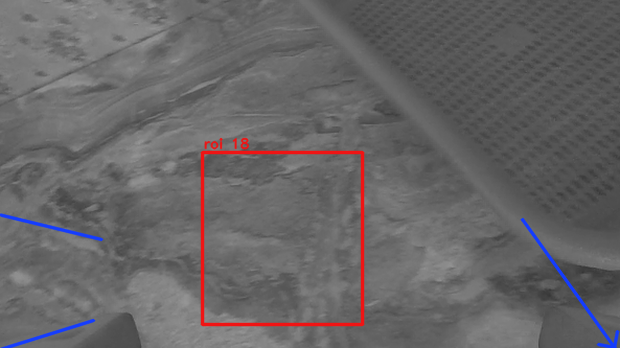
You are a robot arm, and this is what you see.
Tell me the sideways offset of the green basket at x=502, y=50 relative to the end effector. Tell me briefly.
13.8 cm to the right, roughly.

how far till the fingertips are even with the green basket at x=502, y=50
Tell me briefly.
28.0 cm.

